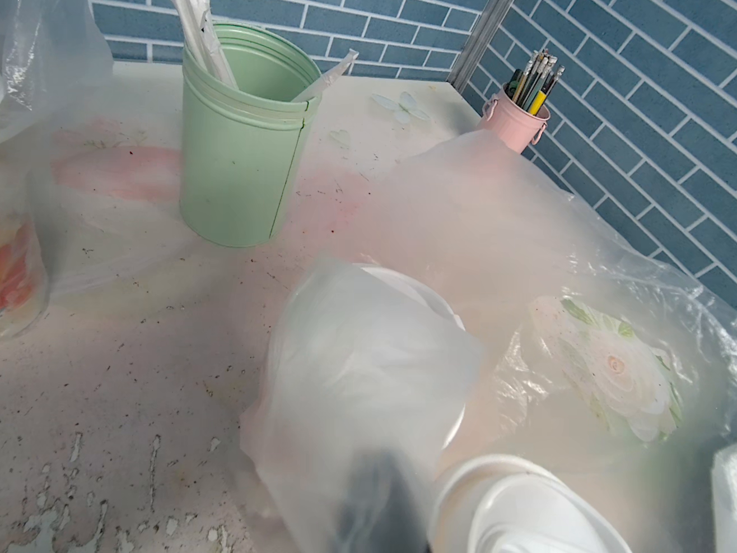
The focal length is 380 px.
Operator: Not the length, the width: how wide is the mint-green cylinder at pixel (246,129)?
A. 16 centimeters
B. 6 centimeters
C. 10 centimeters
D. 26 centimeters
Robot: C
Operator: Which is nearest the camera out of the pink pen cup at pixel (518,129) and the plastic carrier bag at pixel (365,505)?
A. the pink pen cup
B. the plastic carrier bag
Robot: B
